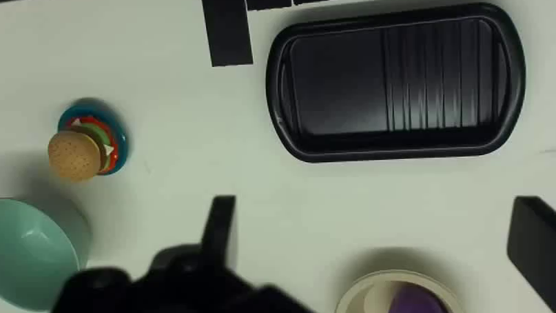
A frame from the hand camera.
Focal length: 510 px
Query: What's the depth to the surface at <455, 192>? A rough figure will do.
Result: approximately 58 cm
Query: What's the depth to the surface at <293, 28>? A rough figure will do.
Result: approximately 53 cm
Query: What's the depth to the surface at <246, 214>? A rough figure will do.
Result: approximately 65 cm
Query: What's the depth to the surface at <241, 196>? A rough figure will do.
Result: approximately 64 cm
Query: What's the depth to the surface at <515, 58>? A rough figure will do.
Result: approximately 49 cm
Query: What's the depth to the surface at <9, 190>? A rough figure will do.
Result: approximately 72 cm
